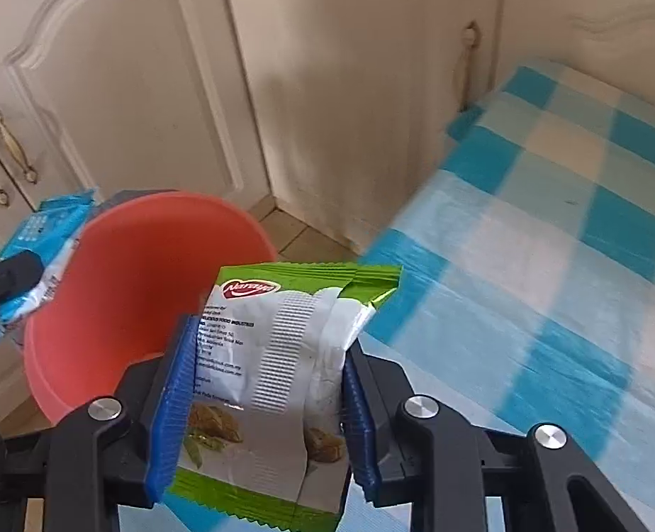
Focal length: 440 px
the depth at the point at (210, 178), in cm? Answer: approx. 75.9 centimetres
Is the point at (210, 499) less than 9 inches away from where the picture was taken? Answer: yes
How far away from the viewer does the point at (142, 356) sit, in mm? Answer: approx. 477 millimetres
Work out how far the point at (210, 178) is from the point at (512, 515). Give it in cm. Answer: approx. 76.1 centimetres
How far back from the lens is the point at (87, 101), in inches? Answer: approx. 19.3 inches
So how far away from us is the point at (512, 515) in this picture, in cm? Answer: approx. 7.1 centimetres
